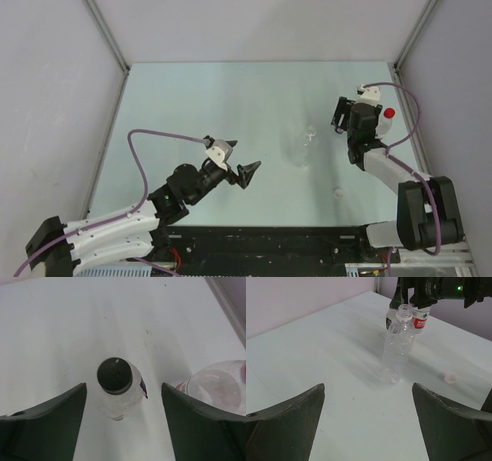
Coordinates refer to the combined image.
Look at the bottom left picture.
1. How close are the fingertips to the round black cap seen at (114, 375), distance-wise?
The fingertips are 2.6 cm from the round black cap seen at (114, 375).
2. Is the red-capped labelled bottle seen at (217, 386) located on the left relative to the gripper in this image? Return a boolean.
false
